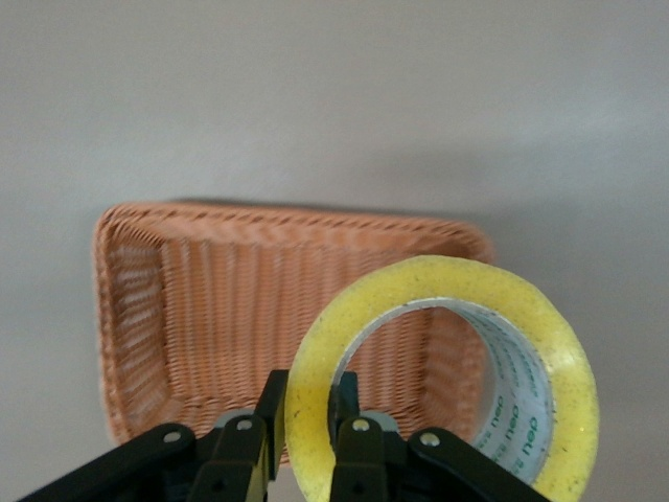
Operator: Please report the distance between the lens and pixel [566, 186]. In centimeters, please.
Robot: 40.0 centimeters
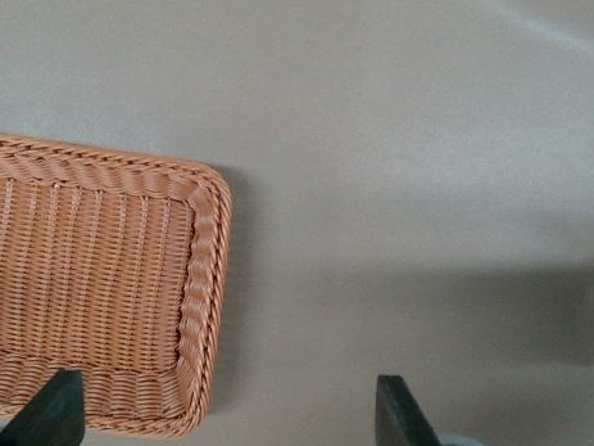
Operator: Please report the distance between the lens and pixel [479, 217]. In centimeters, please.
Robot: 51.8 centimeters
